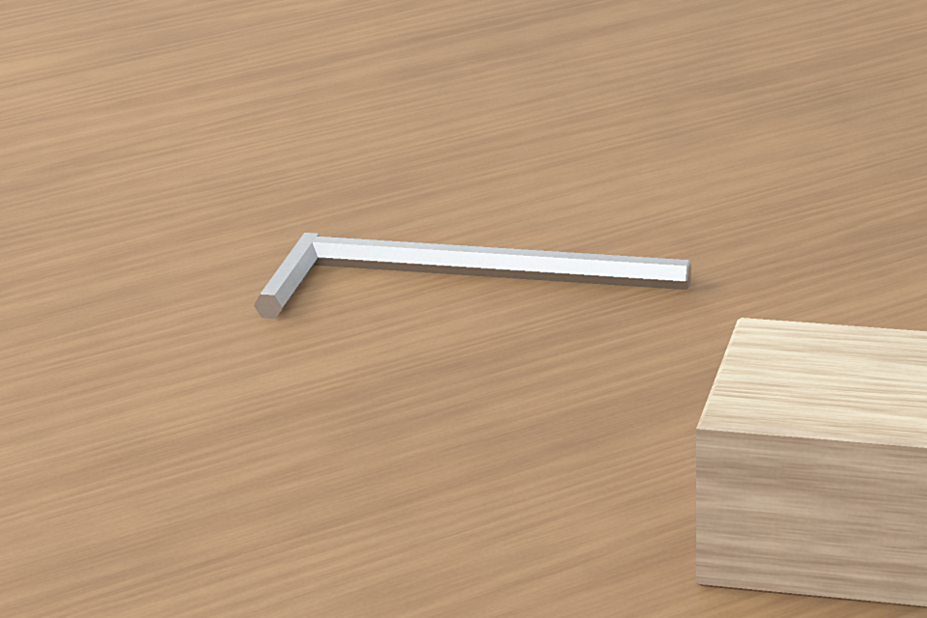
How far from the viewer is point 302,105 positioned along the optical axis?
697 mm

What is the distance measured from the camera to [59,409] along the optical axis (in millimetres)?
547

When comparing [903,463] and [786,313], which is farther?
[786,313]

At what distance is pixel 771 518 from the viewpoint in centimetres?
46.6

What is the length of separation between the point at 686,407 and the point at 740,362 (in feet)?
0.184

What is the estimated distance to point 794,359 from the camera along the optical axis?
1.583ft

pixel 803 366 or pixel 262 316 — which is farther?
pixel 262 316

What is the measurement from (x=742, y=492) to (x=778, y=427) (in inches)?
0.54

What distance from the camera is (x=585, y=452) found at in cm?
52.2

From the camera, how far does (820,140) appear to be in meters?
0.662

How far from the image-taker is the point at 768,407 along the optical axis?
46.6cm

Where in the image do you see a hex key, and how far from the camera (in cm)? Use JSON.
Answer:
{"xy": [465, 265], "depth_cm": 59.6}

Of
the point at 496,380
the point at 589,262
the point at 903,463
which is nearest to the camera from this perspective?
the point at 903,463

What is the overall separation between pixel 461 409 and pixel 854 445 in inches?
4.18

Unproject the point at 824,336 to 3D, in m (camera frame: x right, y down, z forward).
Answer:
(0.064, 0.005, 0.491)

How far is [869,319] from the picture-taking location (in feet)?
1.873

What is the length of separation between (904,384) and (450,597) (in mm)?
86

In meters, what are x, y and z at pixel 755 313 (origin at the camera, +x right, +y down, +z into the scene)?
(0.061, 0.001, 0.575)
